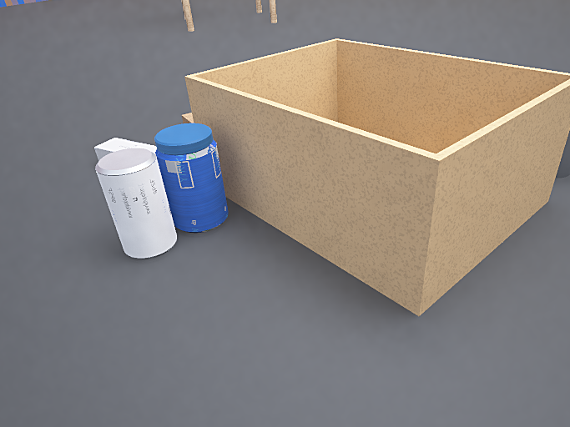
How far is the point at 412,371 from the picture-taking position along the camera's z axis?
1.203 feet

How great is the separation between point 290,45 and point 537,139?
123.7 cm

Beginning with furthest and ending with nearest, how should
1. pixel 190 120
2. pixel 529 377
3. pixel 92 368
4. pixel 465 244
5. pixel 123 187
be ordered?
pixel 190 120 → pixel 123 187 → pixel 465 244 → pixel 92 368 → pixel 529 377

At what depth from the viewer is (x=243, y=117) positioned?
1.711 feet

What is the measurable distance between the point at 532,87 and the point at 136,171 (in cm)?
48.6

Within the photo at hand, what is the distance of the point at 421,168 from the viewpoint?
1.128 feet

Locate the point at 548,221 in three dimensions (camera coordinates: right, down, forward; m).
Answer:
(0.337, 0.010, 0.534)

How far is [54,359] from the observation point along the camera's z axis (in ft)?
1.354

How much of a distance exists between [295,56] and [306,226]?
327 millimetres

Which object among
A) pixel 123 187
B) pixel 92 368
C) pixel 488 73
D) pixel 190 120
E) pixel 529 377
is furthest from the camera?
pixel 190 120

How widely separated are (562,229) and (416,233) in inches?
10.54

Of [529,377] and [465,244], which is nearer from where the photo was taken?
[529,377]

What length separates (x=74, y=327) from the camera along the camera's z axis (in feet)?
1.462

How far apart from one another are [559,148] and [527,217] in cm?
9.3

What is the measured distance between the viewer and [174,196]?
0.542m

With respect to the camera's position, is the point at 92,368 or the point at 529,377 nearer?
the point at 529,377

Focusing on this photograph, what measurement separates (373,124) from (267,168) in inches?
11.98

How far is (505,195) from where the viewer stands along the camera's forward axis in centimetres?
45.3

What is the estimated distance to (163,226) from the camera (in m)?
0.521

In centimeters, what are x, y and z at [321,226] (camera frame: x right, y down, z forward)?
(4.2, 1.5, 48.6)

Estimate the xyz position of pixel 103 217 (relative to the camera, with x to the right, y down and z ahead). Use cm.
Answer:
(-26.0, 0.5, 62.5)

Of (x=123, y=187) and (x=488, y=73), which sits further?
(x=488, y=73)

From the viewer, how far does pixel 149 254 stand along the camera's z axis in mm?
526
